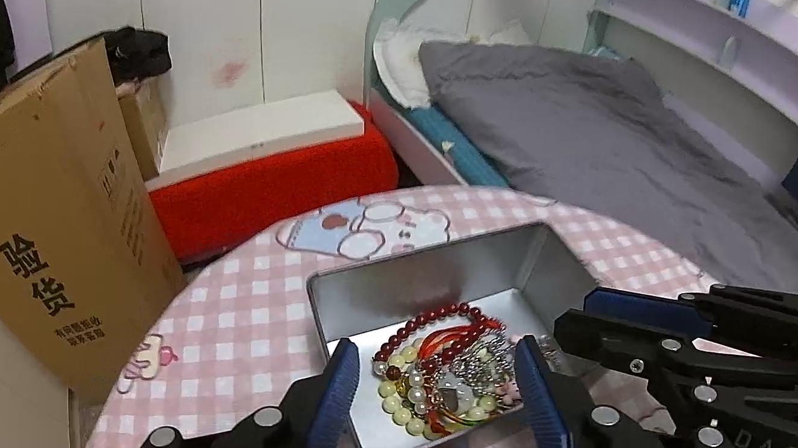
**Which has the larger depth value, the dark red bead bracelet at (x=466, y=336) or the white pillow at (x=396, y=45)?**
The white pillow.

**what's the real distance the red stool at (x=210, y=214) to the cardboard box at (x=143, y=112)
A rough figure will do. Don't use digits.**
Thirty-six centimetres.

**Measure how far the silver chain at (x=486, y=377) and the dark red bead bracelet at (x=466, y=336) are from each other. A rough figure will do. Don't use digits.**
Three centimetres.

